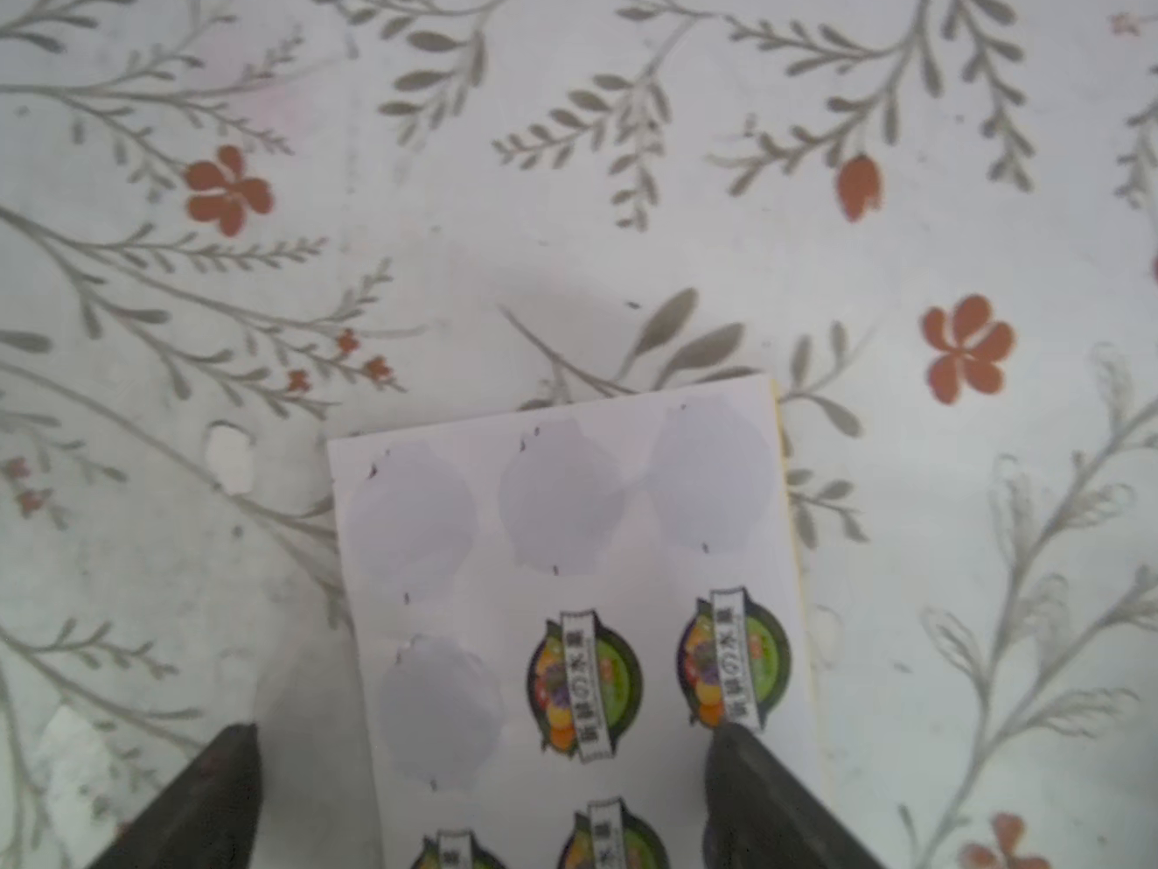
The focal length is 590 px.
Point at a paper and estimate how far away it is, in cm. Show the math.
Location: (568, 546)
Edges: (367, 713), (809, 653)
Apparent span = √((809 − 367)² + (713 − 653)²) = 446 px
True span ≈ 7.0 cm
Distance from the camera = focal length × true span / apparent span = 590 × 7.0 / 446 = 9.3 cm
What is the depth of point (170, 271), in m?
0.094
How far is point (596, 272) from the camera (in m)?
0.093
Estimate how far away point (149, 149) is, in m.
0.094
